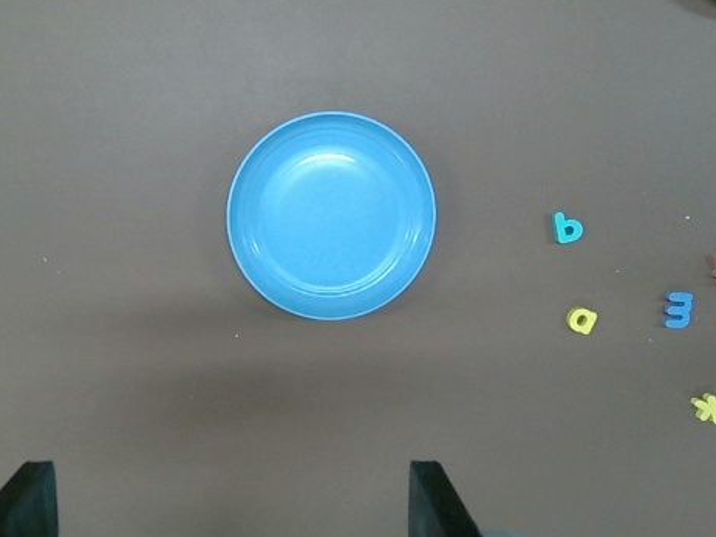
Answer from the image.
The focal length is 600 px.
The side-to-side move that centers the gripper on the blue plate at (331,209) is 3 in to the right.
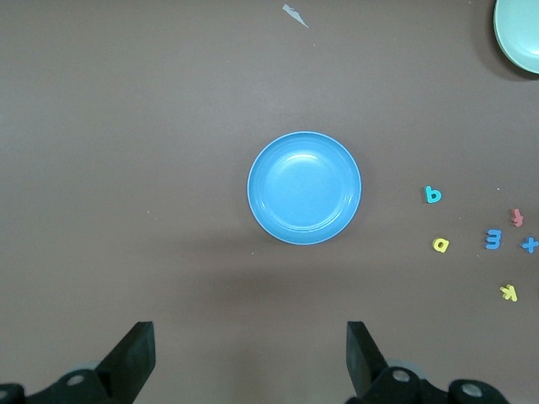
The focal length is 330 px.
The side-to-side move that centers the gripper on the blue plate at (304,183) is 3 in to the right.
